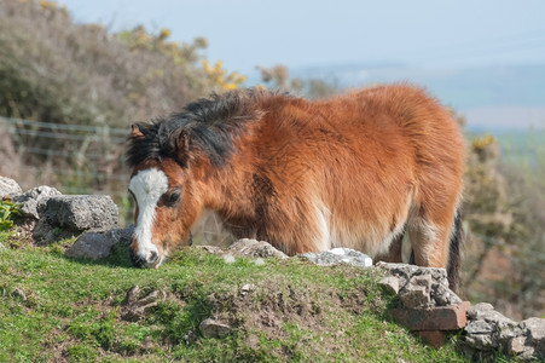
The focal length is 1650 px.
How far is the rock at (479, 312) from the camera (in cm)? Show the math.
Opposite edges: (467, 316), (492, 306)
Physical size: about 21.7 cm
Apparent size = sqrt((492 - 467)^2 + (316 - 306)^2) = 27 px
Depth = focal length * physical size / apparent size = 1650 * 21.7 / 27 = 1326.1 cm
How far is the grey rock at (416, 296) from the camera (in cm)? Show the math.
Opposite edges: (399, 296), (430, 296)
Physical size: about 24.1 cm
Apparent size = 430 - 399 = 31 px
Depth = focal length * physical size / apparent size = 1650 * 24.1 / 31 = 1282.7 cm
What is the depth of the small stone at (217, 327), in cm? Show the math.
Opposite edges: (199, 324), (231, 331)
Physical size: about 23.9 cm
Apparent size = sqrt((231 - 199)^2 + (331 - 324)^2) = 33 px
Depth = focal length * physical size / apparent size = 1650 * 23.9 / 33 = 1195.0 cm
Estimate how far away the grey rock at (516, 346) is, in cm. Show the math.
Opposite edges: (507, 346), (526, 346)
Physical size: about 14.2 cm
Apparent size = 526 - 507 = 19 px
Depth = focal length * physical size / apparent size = 1650 * 14.2 / 19 = 1233.2 cm
